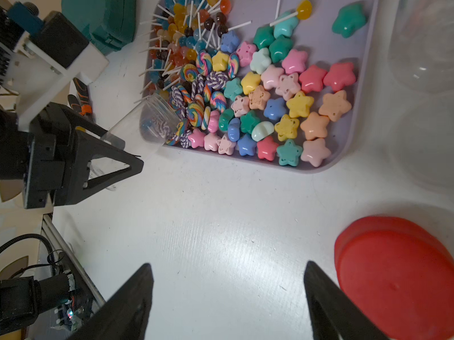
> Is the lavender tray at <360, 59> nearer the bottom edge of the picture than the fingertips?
no
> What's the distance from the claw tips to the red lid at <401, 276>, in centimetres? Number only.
11.4
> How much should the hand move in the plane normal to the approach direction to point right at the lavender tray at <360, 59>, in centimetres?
right: 11.3 / up: 9.2
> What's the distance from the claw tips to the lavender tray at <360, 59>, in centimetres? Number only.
18.8
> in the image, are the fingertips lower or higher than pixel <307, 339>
higher
